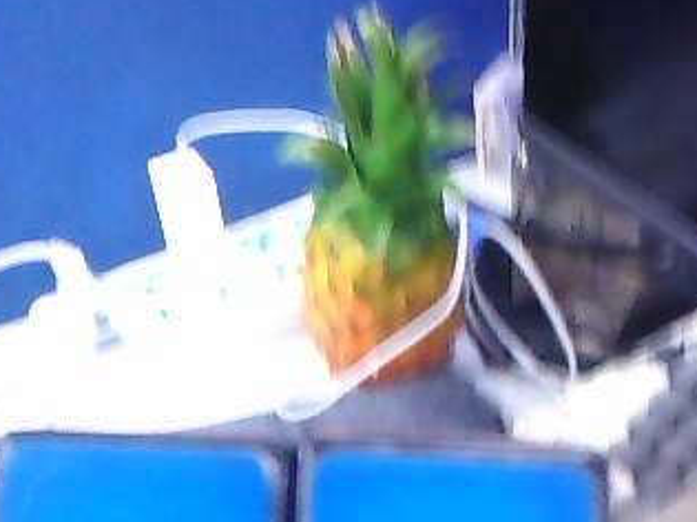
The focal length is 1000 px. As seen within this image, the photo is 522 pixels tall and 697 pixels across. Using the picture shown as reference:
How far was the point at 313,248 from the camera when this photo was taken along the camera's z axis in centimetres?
57.9

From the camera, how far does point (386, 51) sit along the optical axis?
1.654ft

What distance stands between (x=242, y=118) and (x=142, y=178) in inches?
3.06

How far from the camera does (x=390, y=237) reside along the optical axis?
0.545 meters

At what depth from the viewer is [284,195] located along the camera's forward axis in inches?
28.78

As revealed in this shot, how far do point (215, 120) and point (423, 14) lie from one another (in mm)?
167

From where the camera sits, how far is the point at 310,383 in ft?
2.064

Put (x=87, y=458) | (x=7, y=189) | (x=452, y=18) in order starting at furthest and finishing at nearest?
(x=452, y=18) > (x=7, y=189) > (x=87, y=458)

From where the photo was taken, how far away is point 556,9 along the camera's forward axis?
1.489 feet

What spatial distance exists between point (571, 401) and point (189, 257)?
263 millimetres

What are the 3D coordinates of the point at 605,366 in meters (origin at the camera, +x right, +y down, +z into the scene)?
(0.146, 0.060, 0.581)

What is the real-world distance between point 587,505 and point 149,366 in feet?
1.863

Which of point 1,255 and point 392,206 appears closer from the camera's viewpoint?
point 392,206

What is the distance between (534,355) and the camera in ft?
1.969

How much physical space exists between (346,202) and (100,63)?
18.3 cm

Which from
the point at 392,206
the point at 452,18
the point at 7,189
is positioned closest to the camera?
the point at 392,206

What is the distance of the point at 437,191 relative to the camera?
1.780 feet

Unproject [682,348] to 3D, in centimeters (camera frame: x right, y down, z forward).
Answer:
(18.6, 4.9, 56.9)

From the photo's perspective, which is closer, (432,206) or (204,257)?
(432,206)

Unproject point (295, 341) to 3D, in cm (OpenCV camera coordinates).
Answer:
(-3.5, 5.3, 66.0)

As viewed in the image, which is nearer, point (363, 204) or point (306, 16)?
point (363, 204)

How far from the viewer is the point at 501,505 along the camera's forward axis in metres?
0.070

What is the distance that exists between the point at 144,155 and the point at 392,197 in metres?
0.203
